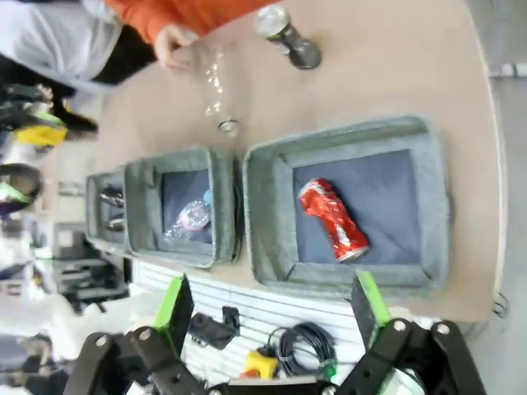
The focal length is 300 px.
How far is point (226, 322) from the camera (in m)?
0.734
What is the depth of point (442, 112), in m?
0.365
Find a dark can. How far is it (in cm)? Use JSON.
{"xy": [288, 34], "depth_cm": 39.4}
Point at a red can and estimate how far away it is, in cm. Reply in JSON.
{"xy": [333, 220], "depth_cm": 42.0}
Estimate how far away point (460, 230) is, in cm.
35.2
